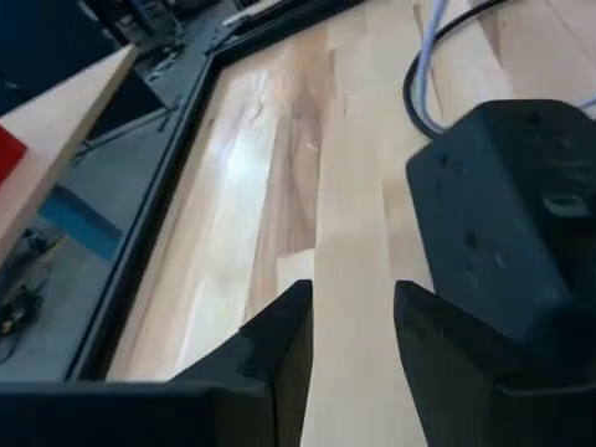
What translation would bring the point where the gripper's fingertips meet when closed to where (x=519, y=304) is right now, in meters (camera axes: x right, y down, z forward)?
(0.050, 0.004, 0.006)

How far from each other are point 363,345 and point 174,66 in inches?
149.06

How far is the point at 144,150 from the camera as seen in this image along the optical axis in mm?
2728

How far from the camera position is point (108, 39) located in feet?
8.888

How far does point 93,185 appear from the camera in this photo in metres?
2.777

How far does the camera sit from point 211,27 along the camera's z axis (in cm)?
361.3

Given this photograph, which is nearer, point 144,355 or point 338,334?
point 338,334

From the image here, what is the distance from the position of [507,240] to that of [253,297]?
163 millimetres

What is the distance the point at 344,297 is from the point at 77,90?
1136mm

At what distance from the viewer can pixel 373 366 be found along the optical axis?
0.614 feet

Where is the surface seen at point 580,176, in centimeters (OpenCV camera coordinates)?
(9.6, -1.6, 13.1)

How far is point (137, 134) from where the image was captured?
298.0cm

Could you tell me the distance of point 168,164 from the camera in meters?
0.384

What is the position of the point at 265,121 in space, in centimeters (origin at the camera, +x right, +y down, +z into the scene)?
(-3.1, -9.7, 38.5)

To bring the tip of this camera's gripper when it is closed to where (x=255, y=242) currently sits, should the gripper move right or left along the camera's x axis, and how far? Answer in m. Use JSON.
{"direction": "left", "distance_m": 0.045}

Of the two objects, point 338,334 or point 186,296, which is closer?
point 338,334

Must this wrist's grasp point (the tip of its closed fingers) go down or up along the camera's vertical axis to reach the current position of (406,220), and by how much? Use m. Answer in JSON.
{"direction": "up", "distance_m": 0.022}

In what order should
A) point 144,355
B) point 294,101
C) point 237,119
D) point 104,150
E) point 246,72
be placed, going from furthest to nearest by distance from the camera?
1. point 104,150
2. point 246,72
3. point 237,119
4. point 294,101
5. point 144,355

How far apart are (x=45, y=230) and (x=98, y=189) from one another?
42.9 centimetres

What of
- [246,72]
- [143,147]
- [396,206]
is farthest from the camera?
[143,147]

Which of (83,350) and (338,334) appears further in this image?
(83,350)

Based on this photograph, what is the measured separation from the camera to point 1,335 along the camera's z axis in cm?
208.5

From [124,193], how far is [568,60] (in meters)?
2.517

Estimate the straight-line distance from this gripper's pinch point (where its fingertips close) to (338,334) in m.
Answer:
0.105

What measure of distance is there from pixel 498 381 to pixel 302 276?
18.9 centimetres

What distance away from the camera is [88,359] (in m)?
0.266

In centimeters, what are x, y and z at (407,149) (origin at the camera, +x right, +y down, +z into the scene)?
(7.4, -5.0, 26.8)
